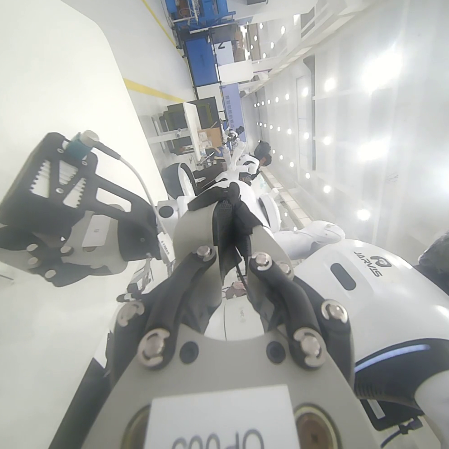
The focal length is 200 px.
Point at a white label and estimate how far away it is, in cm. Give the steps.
Position in the image: (253, 418)
Opposite edges: (149, 417), (293, 417)
Apparent span = 293 - 149 = 144 px
Real span ≈ 3.4 cm
Distance from the camera = focal length * real span / apparent span = 200 * 3.4 / 144 = 4.7 cm
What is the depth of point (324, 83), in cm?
535.3
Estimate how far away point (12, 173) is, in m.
0.281
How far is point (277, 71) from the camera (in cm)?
609.0
